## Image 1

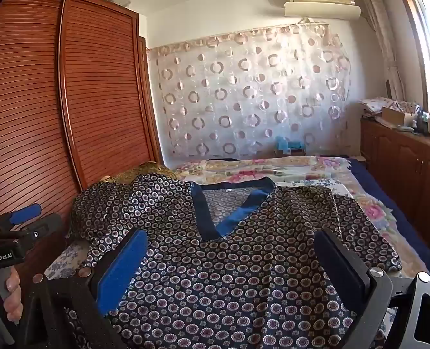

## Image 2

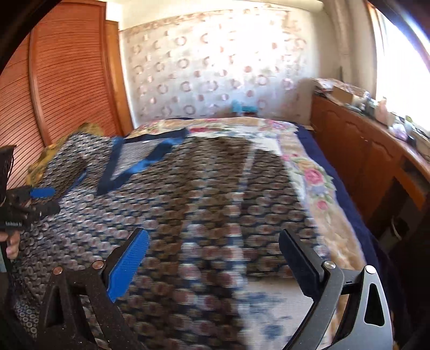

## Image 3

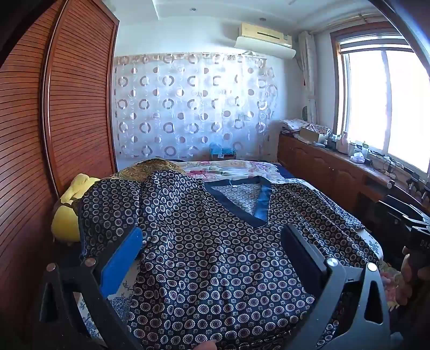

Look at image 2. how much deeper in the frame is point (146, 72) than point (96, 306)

About 5.3 feet.

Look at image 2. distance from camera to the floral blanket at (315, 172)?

About 2.2 feet.

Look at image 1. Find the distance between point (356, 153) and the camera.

About 6.0 feet.

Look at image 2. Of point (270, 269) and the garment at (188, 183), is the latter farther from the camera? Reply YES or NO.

YES.

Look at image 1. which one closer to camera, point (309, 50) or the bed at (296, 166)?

The bed at (296, 166).

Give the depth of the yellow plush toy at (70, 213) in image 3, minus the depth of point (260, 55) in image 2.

-3.1 feet.

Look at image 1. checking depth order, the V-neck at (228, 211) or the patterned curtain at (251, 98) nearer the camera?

The V-neck.

